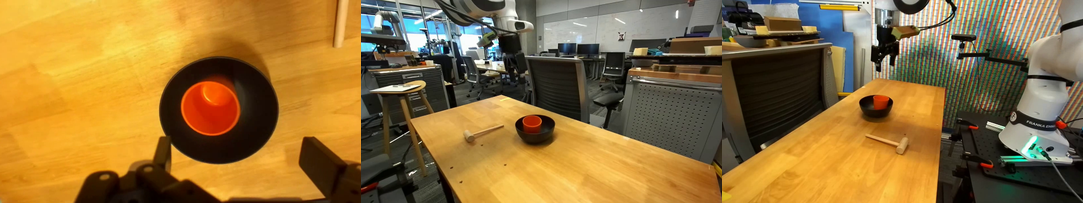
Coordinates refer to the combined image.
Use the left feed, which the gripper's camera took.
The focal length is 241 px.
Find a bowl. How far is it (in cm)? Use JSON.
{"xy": [255, 131], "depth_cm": 38.6}
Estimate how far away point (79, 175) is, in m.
0.519
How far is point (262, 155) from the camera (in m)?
0.448
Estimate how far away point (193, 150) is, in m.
0.400
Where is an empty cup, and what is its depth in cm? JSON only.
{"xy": [210, 113], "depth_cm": 38.9}
